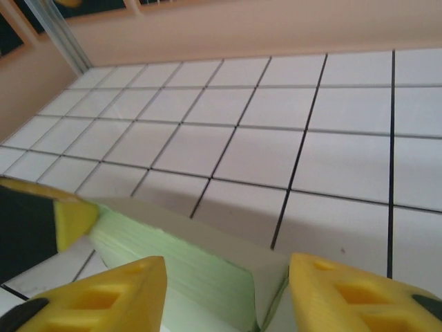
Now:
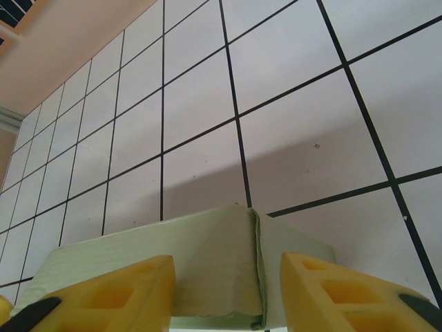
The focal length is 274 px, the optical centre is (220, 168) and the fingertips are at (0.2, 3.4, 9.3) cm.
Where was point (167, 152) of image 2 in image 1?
[214, 179]
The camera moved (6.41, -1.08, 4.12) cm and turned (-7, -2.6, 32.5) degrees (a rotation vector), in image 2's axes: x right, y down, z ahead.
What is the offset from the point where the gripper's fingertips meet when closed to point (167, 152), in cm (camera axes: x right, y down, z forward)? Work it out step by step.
Match in image 1: (214, 179)
Lens distortion: small
With the camera's turn undone = (214, 179) rotated by (7, 2.6, -32.5) degrees = (223, 145)
Parallax in x = 223 − 167 = 56 px
Pixels from centre = 223 − 220 = 3 px
Depth = (focal length × move right − pixels from centre × move ahead) ÷ parallax = (274 × 6.41 − 3 × 4.12) ÷ 56 = (1756.34 − 12.36) ÷ 56 = 1743.98 ÷ 56 = 31.1 cm
Right of the camera = (x − centre x) × depth ÷ focal length = (167 − 220) × 31.1 ÷ 274 = -6.0 cm
Down from the camera = (y − centre y) × depth ÷ focal length = (152 − 168) × 31.1 ÷ 274 = -1.8 cm
Offset = (right, down, depth) − fingertips = (-6.0, -1.8, 31.1) − (0.2, 3.4, 9.3) = (-6.2, -5.2, 21.8) cm
Between the fingers? no
